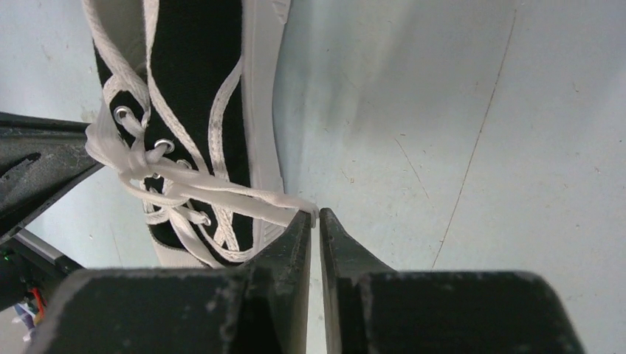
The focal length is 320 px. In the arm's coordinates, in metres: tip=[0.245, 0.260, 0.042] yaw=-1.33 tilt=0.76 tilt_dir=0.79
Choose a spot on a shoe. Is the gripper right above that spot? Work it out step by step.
Shoe: at (181, 132)
Spot straight below the gripper: (342, 194)
Error right in the image ≈ -0.051 m
Error up in the image ≈ 0.039 m
Image right, in the arm's axes = (cos(yaw), sin(yaw)) = (cos(-1.33), sin(-1.33)) = (0.238, -0.971)
Image up, in the arm's axes = (-sin(yaw), cos(yaw)) = (0.971, 0.238)
Move = error right × image right + error up × image up = -0.051 × (0.238, -0.971) + 0.039 × (0.971, 0.238) = (0.026, 0.059) m
New position = tip + move = (0.245, 0.260) + (0.026, 0.059) = (0.271, 0.319) m
Length of the move = √(0.026² + 0.059²) = 0.064 m
Lined up (within 0.02 m)? 0.064 ≥ 0.02, so no
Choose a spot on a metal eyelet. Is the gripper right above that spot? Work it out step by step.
Metal eyelet: at (162, 141)
Spot straight below the gripper: (342, 194)
Error right in the image ≈ -0.060 m
Error up in the image ≈ 0.035 m
Image right, in the arm's axes = (cos(yaw), sin(yaw)) = (cos(-1.33), sin(-1.33)) = (0.238, -0.971)
Image up, in the arm's axes = (-sin(yaw), cos(yaw)) = (0.971, 0.238)
Move = error right × image right + error up × image up = -0.060 × (0.238, -0.971) + 0.035 × (0.971, 0.238) = (0.020, 0.067) m
New position = tip + move = (0.245, 0.260) + (0.020, 0.067) = (0.265, 0.327) m
Length of the move = √(0.020² + 0.067²) = 0.070 m
Lined up (within 0.02 m)? 0.070 ≥ 0.02, so no
